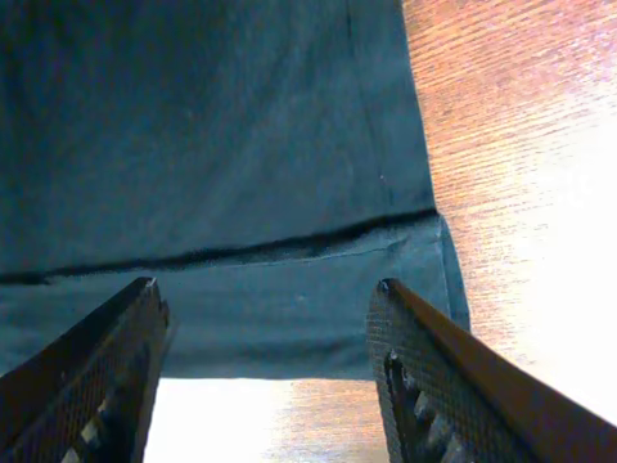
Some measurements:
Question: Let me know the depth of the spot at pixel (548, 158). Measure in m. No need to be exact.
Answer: Roughly 0.20 metres.

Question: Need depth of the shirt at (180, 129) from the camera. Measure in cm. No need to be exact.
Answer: Looks like 24 centimetres.

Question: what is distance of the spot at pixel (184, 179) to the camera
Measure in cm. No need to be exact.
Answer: Maybe 25 centimetres.

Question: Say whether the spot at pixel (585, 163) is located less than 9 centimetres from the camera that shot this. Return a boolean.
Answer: False

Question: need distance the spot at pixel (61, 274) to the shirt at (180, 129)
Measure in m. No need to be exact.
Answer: Approximately 0.17 metres.

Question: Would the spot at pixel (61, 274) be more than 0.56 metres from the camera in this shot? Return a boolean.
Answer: False

